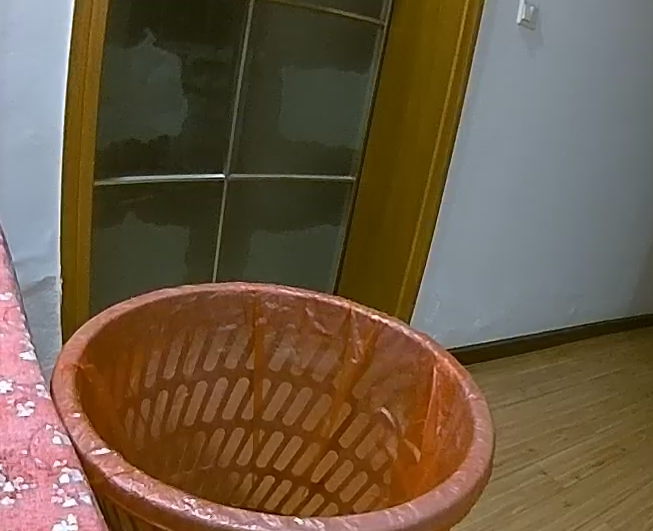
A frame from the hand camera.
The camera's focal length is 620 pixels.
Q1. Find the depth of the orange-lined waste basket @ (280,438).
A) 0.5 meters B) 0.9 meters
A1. A

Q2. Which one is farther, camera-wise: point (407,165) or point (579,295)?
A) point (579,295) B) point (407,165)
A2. A

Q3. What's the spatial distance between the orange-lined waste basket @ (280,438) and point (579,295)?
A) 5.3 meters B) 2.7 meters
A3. B

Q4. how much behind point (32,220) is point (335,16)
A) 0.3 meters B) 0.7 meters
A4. B

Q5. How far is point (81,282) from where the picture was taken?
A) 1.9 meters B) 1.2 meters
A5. B

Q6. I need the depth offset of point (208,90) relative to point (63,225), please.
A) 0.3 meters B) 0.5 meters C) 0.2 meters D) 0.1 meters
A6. B

